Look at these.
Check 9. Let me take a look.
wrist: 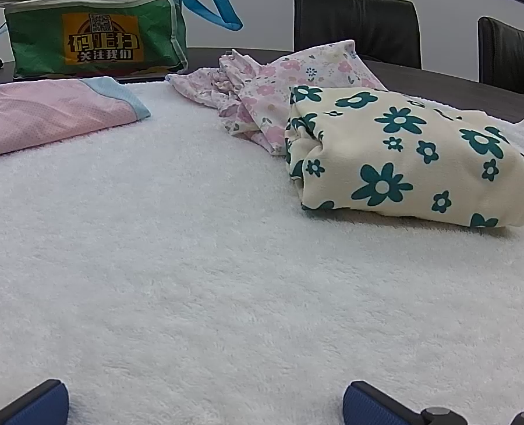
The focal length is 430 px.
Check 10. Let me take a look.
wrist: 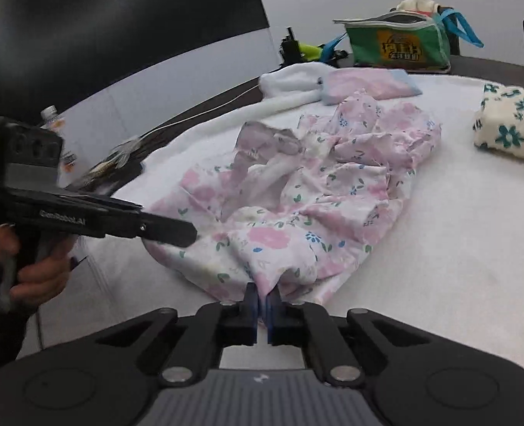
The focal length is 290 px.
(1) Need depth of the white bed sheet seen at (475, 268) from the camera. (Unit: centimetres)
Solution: 15.2 centimeters
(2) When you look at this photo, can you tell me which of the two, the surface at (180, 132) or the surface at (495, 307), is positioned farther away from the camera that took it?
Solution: The surface at (180, 132)
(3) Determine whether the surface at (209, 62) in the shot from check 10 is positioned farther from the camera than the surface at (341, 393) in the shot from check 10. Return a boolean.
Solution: True
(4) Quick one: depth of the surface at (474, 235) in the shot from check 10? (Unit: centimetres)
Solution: 17.3 centimeters
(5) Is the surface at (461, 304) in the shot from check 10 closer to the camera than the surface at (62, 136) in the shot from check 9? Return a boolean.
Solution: True
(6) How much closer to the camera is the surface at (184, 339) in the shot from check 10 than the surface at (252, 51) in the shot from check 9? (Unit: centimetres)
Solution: 80.7 centimeters
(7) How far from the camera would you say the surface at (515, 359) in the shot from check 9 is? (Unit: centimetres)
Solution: 17.0 centimeters
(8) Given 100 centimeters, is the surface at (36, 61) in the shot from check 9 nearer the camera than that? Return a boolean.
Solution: True
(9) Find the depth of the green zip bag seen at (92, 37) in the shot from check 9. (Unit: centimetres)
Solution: 55.9 centimeters
